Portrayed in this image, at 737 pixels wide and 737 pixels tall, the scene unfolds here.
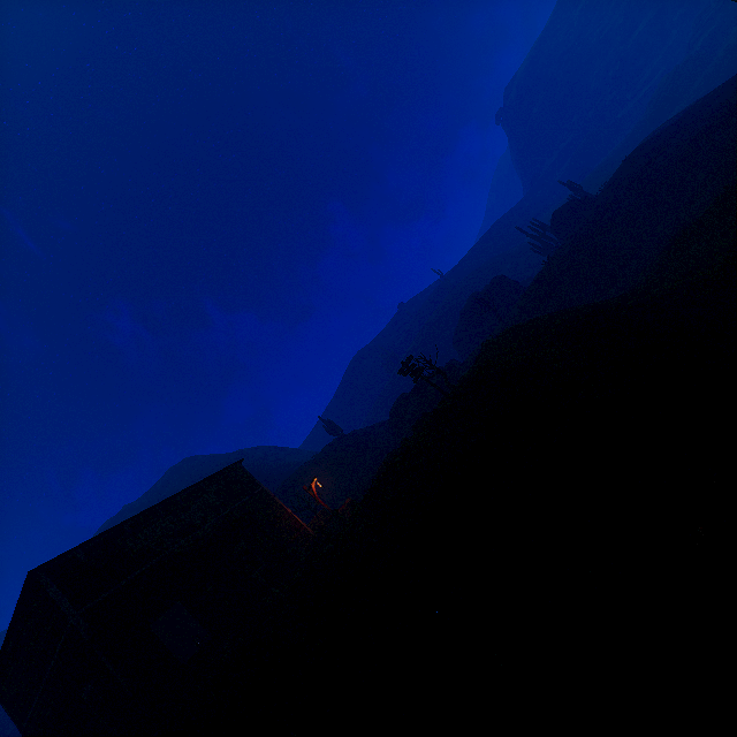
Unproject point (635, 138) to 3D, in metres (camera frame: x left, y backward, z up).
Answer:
(-52.95, -73.19, 45.63)

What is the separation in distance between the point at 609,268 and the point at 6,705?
43414 mm

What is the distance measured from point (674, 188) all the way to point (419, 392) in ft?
88.0

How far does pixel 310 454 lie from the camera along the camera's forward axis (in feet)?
212

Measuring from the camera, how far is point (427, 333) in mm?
71625

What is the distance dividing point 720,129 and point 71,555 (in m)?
47.9

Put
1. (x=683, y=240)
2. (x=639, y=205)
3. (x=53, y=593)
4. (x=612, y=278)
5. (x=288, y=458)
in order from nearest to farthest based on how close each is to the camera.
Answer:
(x=53, y=593)
(x=683, y=240)
(x=612, y=278)
(x=639, y=205)
(x=288, y=458)

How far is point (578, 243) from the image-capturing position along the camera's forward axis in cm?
3488

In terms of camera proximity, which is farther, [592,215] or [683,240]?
[592,215]

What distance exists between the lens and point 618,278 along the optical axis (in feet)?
94.5

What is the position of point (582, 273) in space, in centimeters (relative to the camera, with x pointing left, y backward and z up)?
(-1843, -3180, 820)

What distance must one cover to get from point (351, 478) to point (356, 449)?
4353 mm

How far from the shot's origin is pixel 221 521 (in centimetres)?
1808

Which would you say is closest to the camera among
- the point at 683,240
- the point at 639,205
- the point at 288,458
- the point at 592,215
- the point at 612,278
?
the point at 683,240

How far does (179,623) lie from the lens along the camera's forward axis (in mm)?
20609

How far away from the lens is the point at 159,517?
16.6 metres

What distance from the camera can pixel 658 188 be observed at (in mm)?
31250

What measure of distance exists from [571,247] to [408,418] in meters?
22.6

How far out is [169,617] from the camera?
20.6m

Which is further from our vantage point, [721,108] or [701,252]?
[721,108]

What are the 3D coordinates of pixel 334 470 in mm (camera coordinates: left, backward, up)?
(3506, -38031, -10518)

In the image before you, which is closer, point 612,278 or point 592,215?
point 612,278

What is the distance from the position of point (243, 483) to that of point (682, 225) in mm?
31597
